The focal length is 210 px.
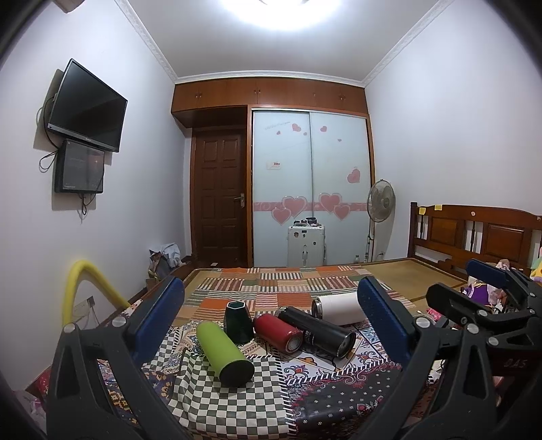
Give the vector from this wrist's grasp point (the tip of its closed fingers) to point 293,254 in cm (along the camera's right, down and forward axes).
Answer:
(21.9, 32.9, 193.0)

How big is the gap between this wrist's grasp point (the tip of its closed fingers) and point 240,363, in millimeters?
254

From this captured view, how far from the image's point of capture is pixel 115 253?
1267 mm

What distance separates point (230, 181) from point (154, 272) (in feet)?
5.480

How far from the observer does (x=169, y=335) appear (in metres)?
0.428

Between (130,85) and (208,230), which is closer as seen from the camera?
(130,85)

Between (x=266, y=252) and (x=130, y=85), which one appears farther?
(x=266, y=252)

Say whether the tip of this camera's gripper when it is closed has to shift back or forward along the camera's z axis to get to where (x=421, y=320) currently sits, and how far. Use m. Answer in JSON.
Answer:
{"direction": "back", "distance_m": 0.067}

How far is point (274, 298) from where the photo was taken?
105.3 centimetres

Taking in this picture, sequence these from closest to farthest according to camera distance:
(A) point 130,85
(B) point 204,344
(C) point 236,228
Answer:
(B) point 204,344 < (A) point 130,85 < (C) point 236,228

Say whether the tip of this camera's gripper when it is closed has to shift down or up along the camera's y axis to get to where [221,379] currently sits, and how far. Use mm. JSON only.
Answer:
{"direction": "down", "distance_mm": 230}

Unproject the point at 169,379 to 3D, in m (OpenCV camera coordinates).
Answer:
(-0.177, 0.281, 0.246)

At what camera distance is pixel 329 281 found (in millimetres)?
1273

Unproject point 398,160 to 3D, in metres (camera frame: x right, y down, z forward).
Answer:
(1.330, -0.606, 1.818)

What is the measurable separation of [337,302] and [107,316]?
1540 mm

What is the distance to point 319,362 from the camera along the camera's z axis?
0.332 meters

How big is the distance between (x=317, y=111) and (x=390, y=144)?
0.963m

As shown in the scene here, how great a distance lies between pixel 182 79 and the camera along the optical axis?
83.39 inches

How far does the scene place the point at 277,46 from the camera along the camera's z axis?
1.646 meters

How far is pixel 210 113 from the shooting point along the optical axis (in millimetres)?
2391

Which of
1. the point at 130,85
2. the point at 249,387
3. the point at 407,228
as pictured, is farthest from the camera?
the point at 407,228

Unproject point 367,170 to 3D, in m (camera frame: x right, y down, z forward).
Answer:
(1.211, -0.598, 2.375)

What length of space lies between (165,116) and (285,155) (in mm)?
1547

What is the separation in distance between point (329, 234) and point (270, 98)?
70.94 inches

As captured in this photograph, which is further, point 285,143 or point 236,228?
point 236,228

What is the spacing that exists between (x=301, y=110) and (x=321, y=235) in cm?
151.4

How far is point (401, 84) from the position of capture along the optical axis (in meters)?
1.469
